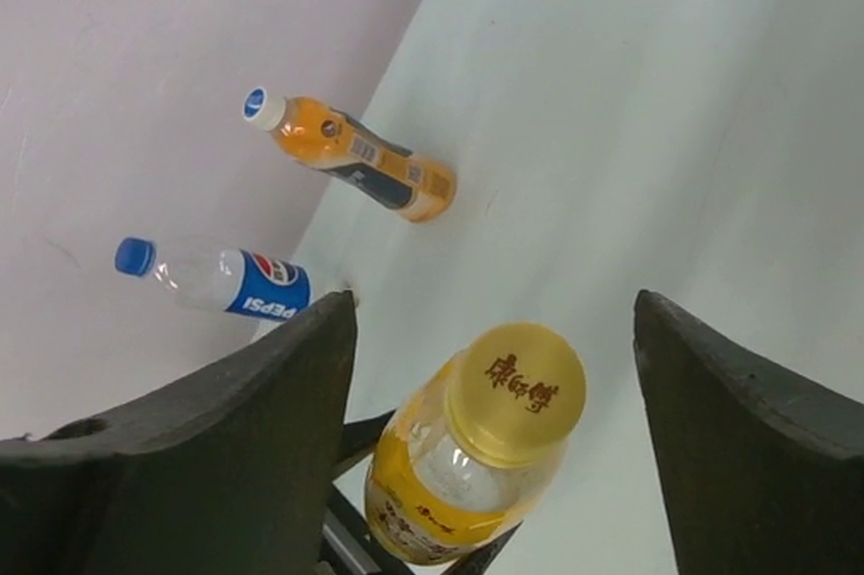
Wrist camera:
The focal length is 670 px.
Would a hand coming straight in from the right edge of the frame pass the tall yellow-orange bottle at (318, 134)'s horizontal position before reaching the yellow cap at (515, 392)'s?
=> no
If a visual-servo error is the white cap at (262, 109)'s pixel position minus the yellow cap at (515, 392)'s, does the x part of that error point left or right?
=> left
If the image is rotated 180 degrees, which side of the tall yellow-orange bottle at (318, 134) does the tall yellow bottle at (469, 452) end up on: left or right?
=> left
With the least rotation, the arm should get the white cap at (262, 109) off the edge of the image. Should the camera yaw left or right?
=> right
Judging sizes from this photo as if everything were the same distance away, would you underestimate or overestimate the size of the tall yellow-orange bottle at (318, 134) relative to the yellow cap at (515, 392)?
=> underestimate
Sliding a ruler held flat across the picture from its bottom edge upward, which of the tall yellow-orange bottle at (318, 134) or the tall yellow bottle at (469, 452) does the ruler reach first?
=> the tall yellow bottle
